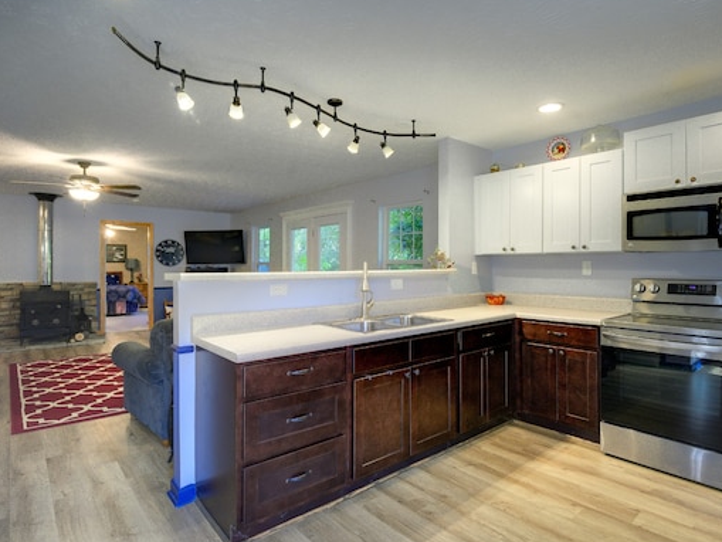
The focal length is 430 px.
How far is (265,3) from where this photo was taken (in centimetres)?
192

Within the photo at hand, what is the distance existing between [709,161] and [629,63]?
2.79 feet

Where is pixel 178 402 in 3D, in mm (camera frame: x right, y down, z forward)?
(-964, 695, 2303)

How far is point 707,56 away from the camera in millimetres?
2289

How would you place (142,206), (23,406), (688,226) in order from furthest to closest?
1. (142,206)
2. (23,406)
3. (688,226)

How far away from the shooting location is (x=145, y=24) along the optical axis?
2.11 m

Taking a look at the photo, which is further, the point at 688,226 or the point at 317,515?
the point at 688,226

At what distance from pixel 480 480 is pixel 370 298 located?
133 cm

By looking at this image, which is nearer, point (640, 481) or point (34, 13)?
point (34, 13)

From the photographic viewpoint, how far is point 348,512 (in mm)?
2178

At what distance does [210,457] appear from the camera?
2158 millimetres

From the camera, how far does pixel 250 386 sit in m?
1.91

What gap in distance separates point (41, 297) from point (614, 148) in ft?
25.9

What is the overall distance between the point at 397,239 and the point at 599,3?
3.72 m

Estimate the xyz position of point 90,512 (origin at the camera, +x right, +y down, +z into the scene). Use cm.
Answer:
(-137, 123, 223)

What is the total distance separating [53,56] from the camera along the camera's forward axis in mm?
2473

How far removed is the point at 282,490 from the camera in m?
2.02

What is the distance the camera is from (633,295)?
3.15 m

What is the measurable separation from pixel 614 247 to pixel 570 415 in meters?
1.25

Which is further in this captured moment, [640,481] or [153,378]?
[153,378]

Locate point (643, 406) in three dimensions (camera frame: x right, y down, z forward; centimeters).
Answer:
(176, 84, 259)

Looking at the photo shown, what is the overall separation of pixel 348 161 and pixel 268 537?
12.3ft

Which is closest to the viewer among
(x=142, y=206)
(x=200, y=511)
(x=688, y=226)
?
(x=200, y=511)
